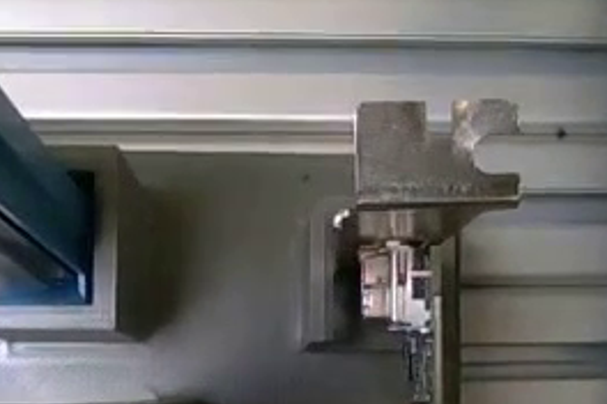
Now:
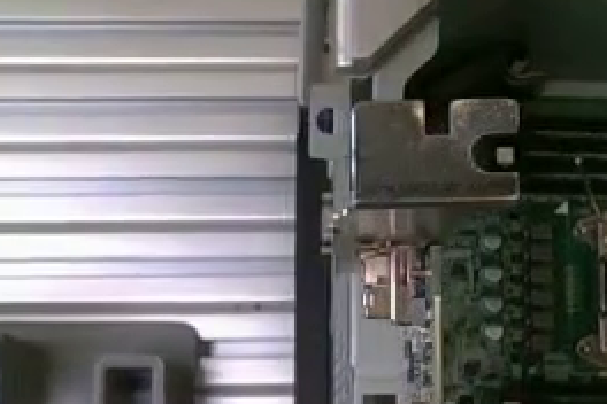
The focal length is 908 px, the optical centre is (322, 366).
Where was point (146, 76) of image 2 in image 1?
out of view
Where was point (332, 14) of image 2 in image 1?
out of view
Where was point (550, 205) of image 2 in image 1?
out of view
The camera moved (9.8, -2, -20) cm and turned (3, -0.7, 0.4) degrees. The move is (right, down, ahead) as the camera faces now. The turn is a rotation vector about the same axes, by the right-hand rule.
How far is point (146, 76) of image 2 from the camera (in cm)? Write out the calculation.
Same point in image 1: out of view, so can't triangulate
Depth ≈ 44.6 cm
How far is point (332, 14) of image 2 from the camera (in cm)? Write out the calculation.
Same point in image 1: out of view, so can't triangulate
Depth ≈ 28.4 cm
